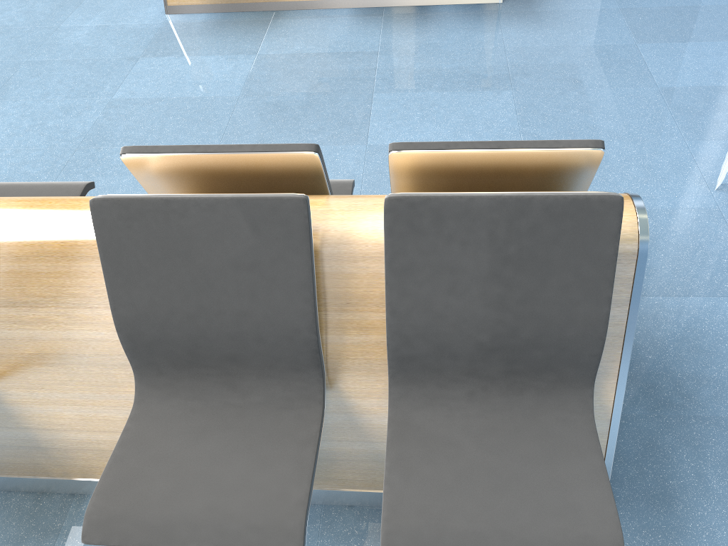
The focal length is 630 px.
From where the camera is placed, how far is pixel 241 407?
1.58 meters

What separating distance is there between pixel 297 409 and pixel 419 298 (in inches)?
17.1

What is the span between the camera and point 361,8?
4.19 metres

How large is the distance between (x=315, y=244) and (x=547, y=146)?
0.57 metres

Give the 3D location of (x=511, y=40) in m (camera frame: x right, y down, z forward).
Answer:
(0.87, -1.38, 3.73)

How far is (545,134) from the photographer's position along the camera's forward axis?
3017 millimetres

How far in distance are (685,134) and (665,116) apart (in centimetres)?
16

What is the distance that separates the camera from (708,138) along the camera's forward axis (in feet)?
9.54

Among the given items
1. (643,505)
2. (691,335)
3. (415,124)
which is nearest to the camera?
(643,505)

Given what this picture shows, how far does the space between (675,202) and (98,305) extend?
2.24 metres

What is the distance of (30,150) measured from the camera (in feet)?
10.6

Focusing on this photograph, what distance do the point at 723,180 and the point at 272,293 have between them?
85.8 inches

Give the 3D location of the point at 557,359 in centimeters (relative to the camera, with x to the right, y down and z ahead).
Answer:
(45, 20, 146)

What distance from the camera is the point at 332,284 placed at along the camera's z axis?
58.7 inches

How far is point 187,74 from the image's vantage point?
3693 mm

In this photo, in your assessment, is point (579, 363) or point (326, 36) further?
point (326, 36)

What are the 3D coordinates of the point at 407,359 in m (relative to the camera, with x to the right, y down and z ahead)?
(0.10, 0.21, 1.50)

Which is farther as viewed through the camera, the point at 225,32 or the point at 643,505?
the point at 225,32

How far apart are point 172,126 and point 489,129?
5.34ft

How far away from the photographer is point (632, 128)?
3.01 meters

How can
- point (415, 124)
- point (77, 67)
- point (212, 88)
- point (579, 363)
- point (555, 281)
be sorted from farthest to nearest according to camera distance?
point (77, 67) > point (212, 88) > point (415, 124) > point (579, 363) > point (555, 281)

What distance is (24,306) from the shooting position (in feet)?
5.24
